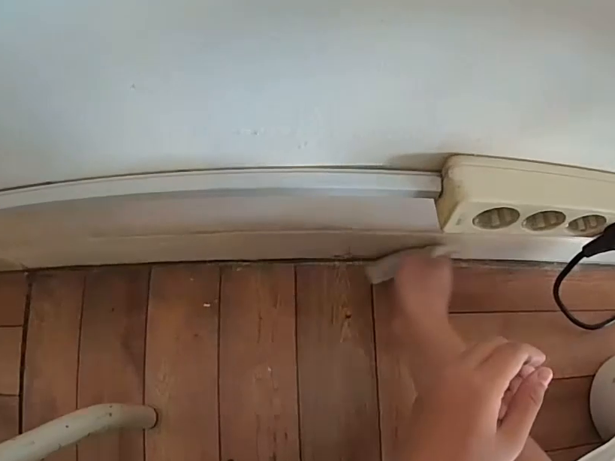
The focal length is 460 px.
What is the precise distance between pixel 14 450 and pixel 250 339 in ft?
0.892

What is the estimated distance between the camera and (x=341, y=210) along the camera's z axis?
0.413m

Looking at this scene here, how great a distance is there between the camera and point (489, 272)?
50.5 cm

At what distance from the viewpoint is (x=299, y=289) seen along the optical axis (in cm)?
49.9

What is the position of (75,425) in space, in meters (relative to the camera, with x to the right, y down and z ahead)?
(-0.179, 0.136, 0.294)

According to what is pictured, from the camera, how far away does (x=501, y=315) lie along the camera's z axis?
493 mm

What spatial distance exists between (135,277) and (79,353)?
10.7 centimetres

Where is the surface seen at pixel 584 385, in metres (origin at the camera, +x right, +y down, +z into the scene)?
(0.327, 0.172, 0.453)

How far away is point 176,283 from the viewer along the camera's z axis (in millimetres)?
496

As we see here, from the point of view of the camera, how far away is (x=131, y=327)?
472mm

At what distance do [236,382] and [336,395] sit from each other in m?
0.104

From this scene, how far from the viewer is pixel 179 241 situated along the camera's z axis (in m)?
0.468

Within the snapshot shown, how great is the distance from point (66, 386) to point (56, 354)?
0.039 metres

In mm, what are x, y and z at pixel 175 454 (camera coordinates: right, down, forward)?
(-141, 222, 421)

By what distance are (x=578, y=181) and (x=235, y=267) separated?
0.354 meters

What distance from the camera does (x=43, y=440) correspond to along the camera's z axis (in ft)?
0.883

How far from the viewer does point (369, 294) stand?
49.7 cm
